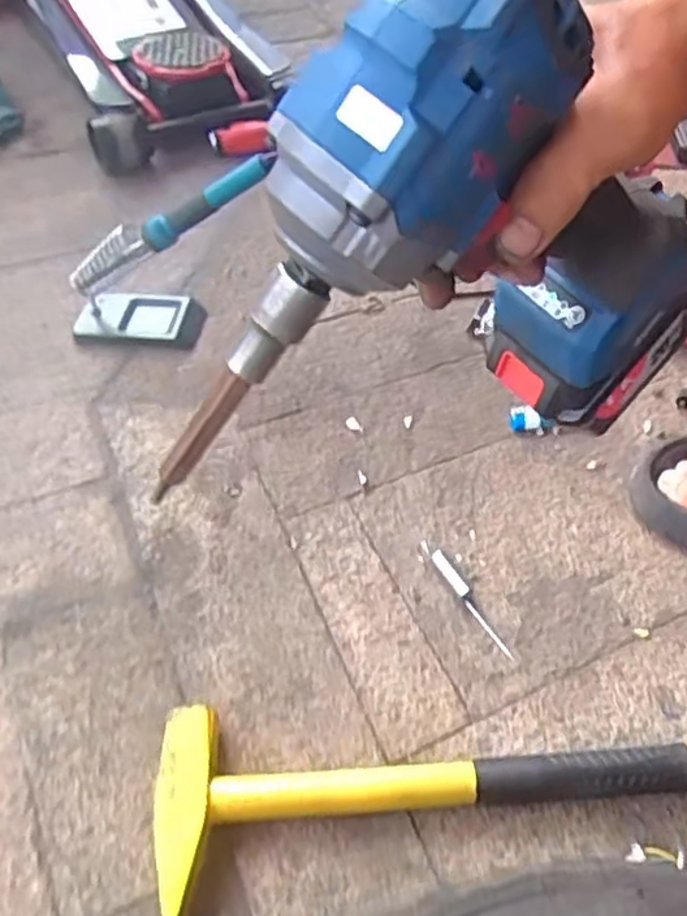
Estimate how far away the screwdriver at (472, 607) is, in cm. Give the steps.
Opposite edges: (432, 551), (514, 657)
True span across the view ≈ 9.5 cm
Span in pixels = √((514 − 432)² + (657 − 551)²) = 134 px
Focal length ≈ 780 px
Distance = focal length × true span ÷ span in pixels = 780 × 9.5 ÷ 134 = 55.3 cm
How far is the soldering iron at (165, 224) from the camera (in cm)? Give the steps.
Opposite edges: (70, 280), (275, 158)
True span across the view ≈ 19.7 cm
Span in pixels = √((275 − 70)² + (280 − 158)²) = 239 px
Distance = focal length × true span ÷ span in pixels = 780 × 19.7 ÷ 239 = 64.3 cm
